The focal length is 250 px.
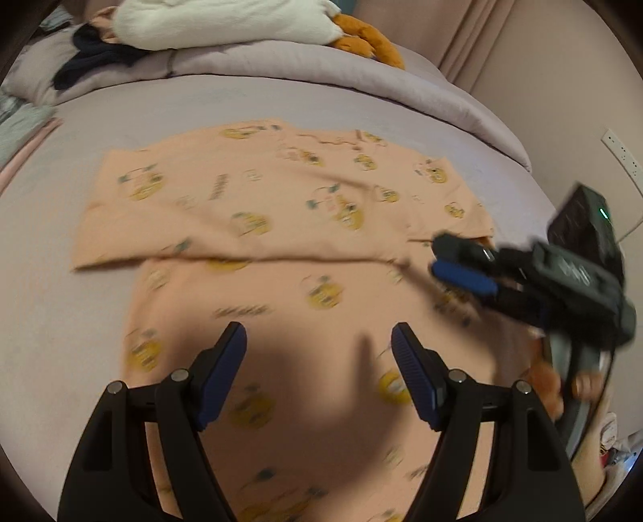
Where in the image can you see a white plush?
(225, 20)

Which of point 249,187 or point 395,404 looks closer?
point 395,404

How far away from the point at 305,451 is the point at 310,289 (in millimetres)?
89

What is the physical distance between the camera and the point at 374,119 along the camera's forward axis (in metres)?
0.32

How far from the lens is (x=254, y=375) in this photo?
0.11 meters

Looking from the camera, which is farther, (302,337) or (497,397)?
(302,337)

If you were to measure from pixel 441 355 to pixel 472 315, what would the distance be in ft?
0.17

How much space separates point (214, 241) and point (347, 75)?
1.332 feet

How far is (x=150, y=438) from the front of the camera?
0.239 feet

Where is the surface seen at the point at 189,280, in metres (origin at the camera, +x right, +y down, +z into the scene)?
(-0.074, 0.010, 0.124)

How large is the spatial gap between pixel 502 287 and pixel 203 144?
27.0 centimetres

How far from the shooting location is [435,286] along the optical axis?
169 millimetres

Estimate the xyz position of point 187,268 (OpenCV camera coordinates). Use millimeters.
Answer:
(-78, 3, 128)

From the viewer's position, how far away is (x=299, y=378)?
0.368 feet

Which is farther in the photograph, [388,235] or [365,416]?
[388,235]

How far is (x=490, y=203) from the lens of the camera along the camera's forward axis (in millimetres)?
280

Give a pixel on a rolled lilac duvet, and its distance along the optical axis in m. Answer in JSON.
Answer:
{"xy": [321, 68], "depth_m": 0.339}

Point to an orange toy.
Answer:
(361, 31)

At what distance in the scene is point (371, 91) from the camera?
382 millimetres

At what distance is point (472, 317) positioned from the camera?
0.530 feet
